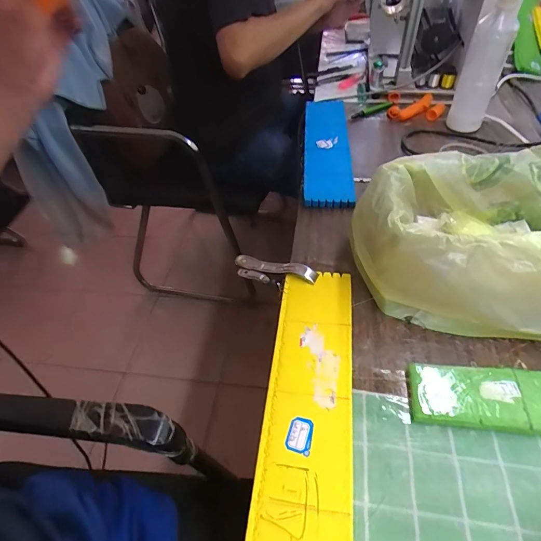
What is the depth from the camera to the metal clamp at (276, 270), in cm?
48.6
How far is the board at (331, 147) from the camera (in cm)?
66.6
